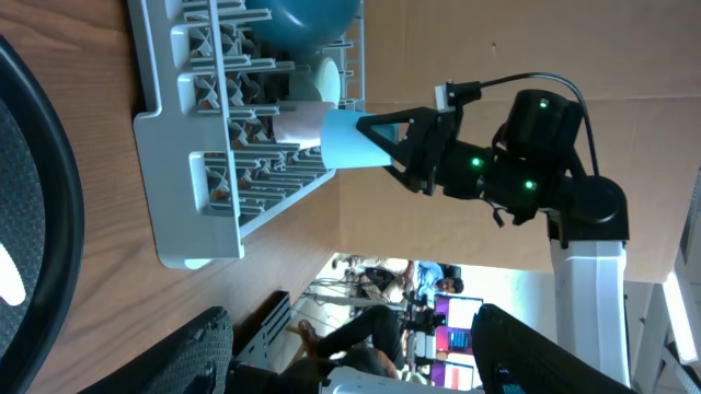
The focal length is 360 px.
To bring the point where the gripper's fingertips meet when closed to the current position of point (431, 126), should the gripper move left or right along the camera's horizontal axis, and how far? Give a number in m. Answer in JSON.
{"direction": "right", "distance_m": 0.082}

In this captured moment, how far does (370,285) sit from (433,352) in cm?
100.7

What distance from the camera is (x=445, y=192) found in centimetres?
40.1

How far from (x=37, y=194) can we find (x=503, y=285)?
3348 mm

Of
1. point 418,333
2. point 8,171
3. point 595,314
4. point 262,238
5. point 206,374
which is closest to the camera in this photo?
point 206,374

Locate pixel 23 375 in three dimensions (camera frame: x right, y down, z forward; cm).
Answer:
(-23.0, 12.4, 24.6)

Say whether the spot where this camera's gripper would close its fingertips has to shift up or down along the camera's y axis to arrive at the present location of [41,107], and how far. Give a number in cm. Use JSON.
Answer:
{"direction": "up", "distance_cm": 9.7}

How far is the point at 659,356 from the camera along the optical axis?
9.806 ft

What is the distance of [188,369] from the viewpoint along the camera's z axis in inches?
3.01

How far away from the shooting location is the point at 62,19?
276mm

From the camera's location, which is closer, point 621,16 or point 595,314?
point 595,314

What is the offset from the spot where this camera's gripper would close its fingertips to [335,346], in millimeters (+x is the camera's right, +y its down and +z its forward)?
(-96, 802, 1898)

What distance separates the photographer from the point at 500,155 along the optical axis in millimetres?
386

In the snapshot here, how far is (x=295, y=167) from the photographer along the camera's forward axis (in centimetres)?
60.7

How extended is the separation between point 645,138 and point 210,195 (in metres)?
0.841

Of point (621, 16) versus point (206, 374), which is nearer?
point (206, 374)

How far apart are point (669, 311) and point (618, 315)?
10.568 feet

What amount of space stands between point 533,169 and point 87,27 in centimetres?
43.2

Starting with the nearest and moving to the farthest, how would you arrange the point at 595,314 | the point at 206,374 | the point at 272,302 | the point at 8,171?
the point at 206,374 → the point at 8,171 → the point at 595,314 → the point at 272,302

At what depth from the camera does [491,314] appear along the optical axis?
0.091m

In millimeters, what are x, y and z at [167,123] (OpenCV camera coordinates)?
(-173, -70, 330)

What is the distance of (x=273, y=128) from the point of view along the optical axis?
0.496m

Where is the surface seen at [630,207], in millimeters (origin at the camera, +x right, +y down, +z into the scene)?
(604, 21, 767)

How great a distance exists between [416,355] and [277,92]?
2.303 m

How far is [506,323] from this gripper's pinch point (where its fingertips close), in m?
0.039

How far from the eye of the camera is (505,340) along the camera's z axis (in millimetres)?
82

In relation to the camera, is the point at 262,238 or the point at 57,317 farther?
the point at 262,238
